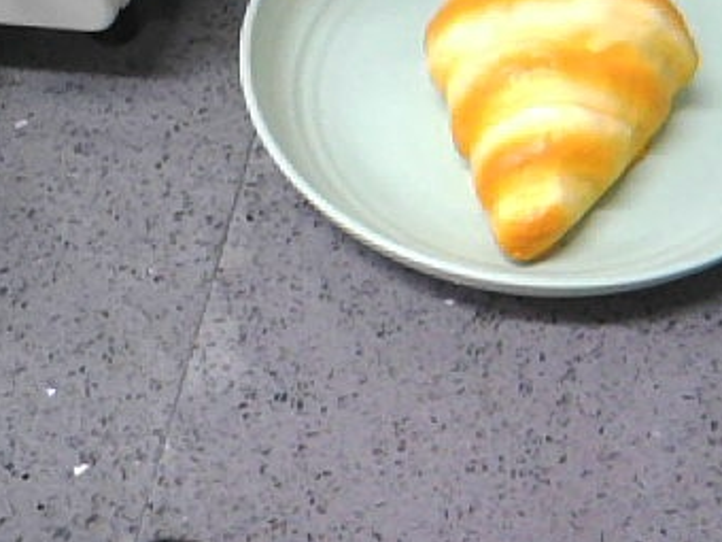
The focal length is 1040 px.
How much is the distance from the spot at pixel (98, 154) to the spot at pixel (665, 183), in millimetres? Around 184 millimetres.
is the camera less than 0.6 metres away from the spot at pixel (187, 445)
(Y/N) Y.
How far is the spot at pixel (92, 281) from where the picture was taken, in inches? Around 12.9 inches.
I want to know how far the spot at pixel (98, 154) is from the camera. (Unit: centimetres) Around 35.7 centimetres.
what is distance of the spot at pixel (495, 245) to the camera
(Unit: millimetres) Around 313 millimetres.
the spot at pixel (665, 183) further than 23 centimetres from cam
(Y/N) Y.
